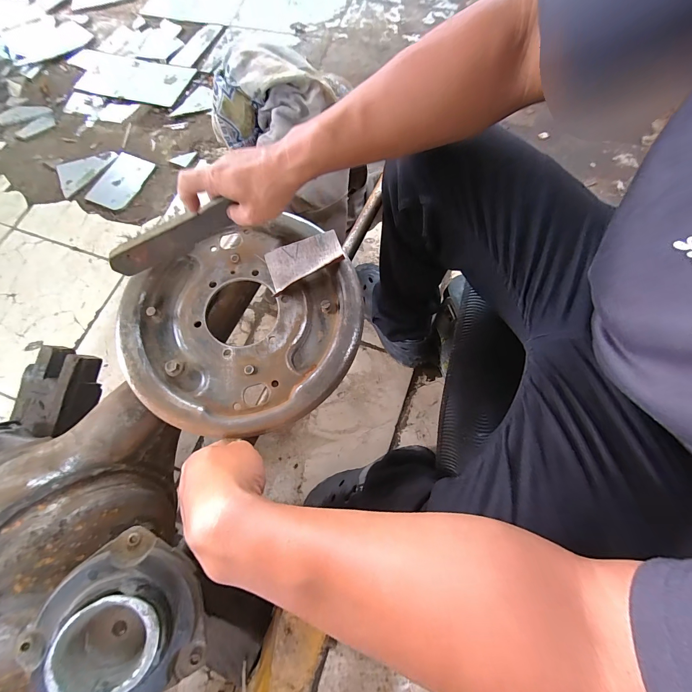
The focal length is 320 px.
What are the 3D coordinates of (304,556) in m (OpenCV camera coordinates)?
(-0.024, 0.119, 0.181)

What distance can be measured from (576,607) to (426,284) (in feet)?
1.54

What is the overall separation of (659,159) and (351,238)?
0.31m

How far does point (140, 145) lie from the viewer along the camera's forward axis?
95.9cm

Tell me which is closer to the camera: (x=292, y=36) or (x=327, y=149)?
(x=327, y=149)

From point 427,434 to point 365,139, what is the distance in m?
0.57

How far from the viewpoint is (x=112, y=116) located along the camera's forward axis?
1003 mm

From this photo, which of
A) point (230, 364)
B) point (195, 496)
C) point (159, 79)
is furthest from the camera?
point (159, 79)

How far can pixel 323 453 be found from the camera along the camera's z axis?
68.9 centimetres

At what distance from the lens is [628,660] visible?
0.449 ft

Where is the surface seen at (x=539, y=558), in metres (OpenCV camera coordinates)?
(0.107, 0.117, 0.177)

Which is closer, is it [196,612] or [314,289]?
[196,612]

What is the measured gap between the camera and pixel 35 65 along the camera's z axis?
41.09 inches

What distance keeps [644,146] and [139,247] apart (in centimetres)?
116.3

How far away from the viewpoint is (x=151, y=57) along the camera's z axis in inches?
41.71

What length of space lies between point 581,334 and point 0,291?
3.941ft

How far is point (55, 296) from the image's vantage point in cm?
79.5

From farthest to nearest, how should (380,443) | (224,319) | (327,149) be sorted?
(380,443)
(224,319)
(327,149)

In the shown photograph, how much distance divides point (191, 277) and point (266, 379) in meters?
0.17

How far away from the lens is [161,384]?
0.37 metres

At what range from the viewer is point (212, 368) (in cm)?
38.7

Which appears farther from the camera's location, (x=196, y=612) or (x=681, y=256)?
(x=196, y=612)

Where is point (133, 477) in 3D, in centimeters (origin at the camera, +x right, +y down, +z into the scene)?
(-25.4, 15.7, 38.1)
